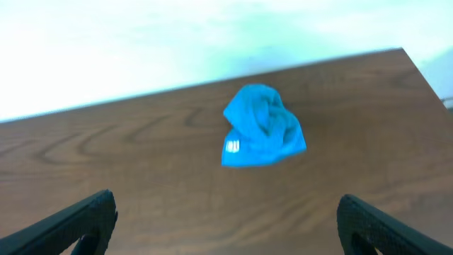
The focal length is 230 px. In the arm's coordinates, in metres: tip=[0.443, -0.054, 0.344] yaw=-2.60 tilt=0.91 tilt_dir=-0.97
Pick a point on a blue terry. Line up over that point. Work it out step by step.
Blue terry: at (265, 139)
Going straight down, the gripper lands at: (240, 237)
Gap right in the image ≈ 0.050 m
Gap up in the image ≈ 0.163 m
Image right, in the arm's axes = (cos(yaw), sin(yaw)) = (cos(-2.60), sin(-2.60)) = (-0.857, -0.516)
Image up, in the arm's axes = (-sin(yaw), cos(yaw)) = (0.516, -0.857)
Move = gap right × image right + gap up × image up = 0.050 × (-0.857, -0.516) + 0.163 × (0.516, -0.857) = (0.041, -0.165) m
Target = tip + move = (0.443, -0.054) + (0.041, -0.165) = (0.484, -0.219) m
Length of the move = √(0.041² + (-0.165)²) = 0.170 m
Lined up to begin with (within 0.02 m)? 0.170 ≥ 0.02, so no
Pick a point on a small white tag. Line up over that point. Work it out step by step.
Small white tag: at (231, 144)
Going straight down, the gripper lands at: (240, 237)
Gap right in the image ≈ -0.013 m
Gap up in the image ≈ 0.172 m
Image right, in the arm's axes = (cos(yaw), sin(yaw)) = (cos(-2.60), sin(-2.60)) = (-0.857, -0.516)
Image up, in the arm's axes = (-sin(yaw), cos(yaw)) = (0.516, -0.857)
Move = gap right × image right + gap up × image up = -0.013 × (-0.857, -0.516) + 0.172 × (0.516, -0.857) = (0.100, -0.141) m
Target = tip + move = (0.443, -0.054) + (0.100, -0.141) = (0.543, -0.195) m
Length of the move = √(0.100² + (-0.141)²) = 0.173 m
Lined up to begin with (within 0.02 m)? 0.173 ≥ 0.02, so no
